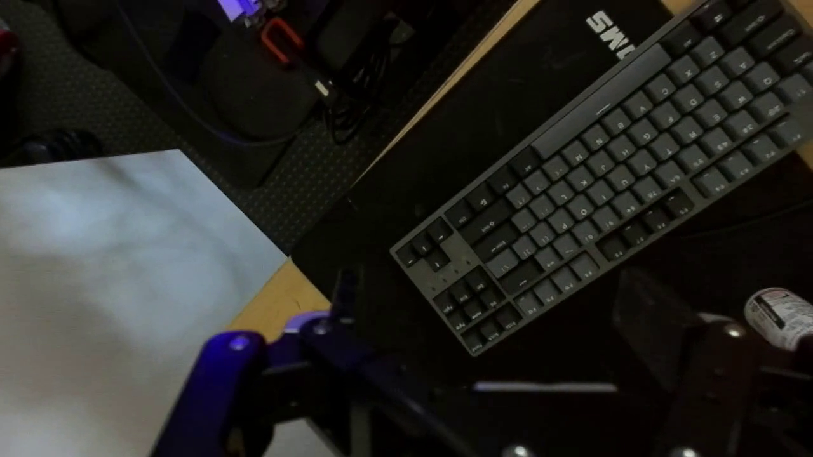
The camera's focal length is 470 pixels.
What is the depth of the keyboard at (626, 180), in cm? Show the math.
Actual span ≈ 13.6 cm
Endpoints: (573, 100), (663, 234)
Apparent span = √((663 − 573)² + (234 − 100)²) = 161 px
Depth = focal length × actual span ÷ apparent span = 470 × 13.6 ÷ 161 = 39.7 cm
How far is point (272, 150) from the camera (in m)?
0.50
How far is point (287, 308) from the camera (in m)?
0.52
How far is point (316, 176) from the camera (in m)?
1.31
